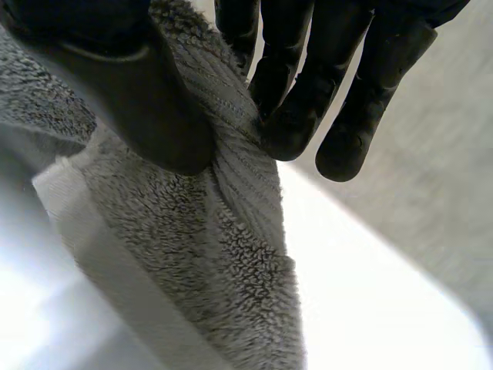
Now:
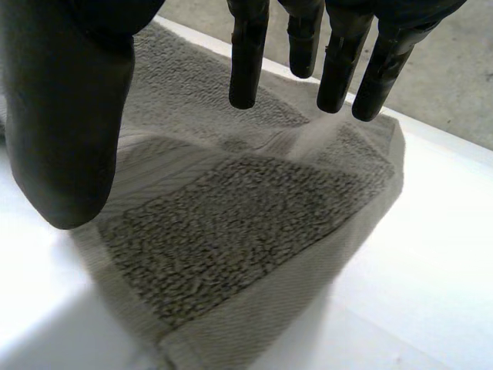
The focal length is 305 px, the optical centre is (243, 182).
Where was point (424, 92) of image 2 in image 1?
[365, 198]
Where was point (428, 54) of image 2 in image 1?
[374, 171]
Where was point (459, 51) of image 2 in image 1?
[396, 176]
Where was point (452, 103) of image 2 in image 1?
[384, 214]
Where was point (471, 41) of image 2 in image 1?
[405, 172]
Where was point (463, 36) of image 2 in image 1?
[400, 166]
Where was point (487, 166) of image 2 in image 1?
[395, 273]
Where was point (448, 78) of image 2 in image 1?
[385, 193]
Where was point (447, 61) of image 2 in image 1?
[386, 180]
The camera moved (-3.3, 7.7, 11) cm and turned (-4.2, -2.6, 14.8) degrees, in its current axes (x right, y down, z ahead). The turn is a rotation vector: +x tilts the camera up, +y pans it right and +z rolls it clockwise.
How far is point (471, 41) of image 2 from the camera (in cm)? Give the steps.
In image 1: (405, 172)
Lens distortion: small
Corrected for the turn = (405, 172) rotated by (4.2, 2.6, -14.8) degrees = (414, 105)
Parallax in y = 105 - 41 = 64 px
Pixels from centre = 105 - 182 = -77 px
Depth = (focal length * move down - pixels from centre * move ahead) / parallax = (305 * 7.7 - (-77) * 11) / 64 = (2348.5 - (-847)) / 64 = 3195.5 / 64 = 49.9 cm
